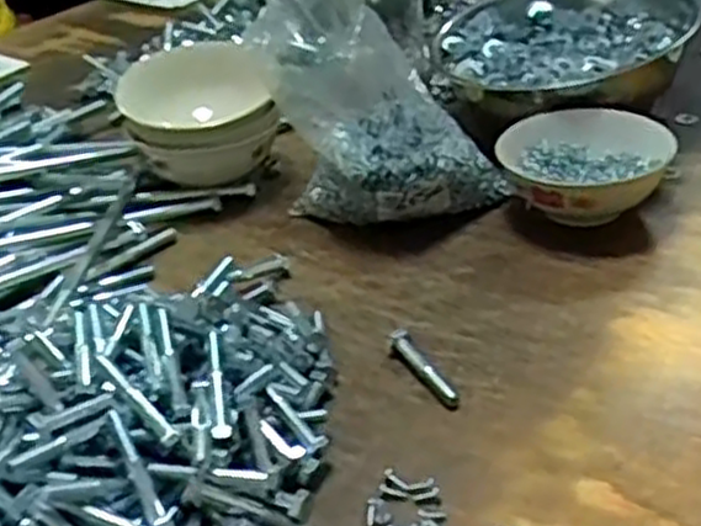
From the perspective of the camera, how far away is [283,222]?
2.597 ft

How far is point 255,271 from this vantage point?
0.697m

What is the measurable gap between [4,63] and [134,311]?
0.794 m

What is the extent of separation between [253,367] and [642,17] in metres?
0.613

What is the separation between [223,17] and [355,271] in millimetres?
558

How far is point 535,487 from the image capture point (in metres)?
0.508

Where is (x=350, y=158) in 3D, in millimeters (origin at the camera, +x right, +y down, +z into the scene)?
(0, -83, 728)

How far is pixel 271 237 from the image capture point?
774mm

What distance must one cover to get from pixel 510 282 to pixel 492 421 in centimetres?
15.4

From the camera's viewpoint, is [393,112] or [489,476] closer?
[489,476]

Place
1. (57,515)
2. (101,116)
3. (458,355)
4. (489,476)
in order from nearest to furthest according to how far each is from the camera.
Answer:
(57,515) < (489,476) < (458,355) < (101,116)

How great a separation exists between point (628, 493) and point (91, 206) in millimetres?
524

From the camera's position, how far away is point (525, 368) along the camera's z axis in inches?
23.51

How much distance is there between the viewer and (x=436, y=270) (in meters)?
0.700

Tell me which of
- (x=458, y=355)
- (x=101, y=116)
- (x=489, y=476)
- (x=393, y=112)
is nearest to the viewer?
(x=489, y=476)

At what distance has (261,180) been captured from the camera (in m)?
0.857

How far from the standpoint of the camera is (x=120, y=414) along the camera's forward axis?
50.4cm

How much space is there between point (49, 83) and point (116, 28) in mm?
230

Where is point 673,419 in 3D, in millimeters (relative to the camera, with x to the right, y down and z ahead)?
(188, 91, 539)

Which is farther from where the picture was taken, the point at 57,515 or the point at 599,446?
the point at 599,446

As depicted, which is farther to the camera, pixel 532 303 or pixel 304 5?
pixel 304 5

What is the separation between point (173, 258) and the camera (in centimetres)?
74.8

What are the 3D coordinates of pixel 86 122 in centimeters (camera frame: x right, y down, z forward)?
(-28.9, -15.4, 100.1)
